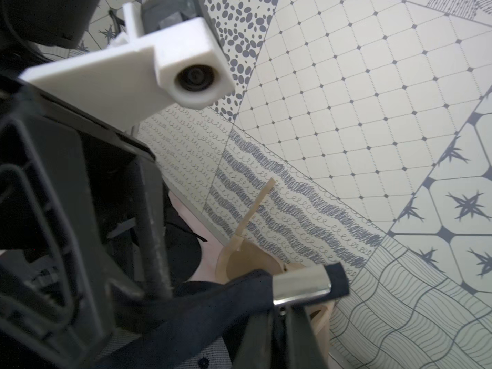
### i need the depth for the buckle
approx. 0.075 m

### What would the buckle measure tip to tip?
approx. 0.019 m

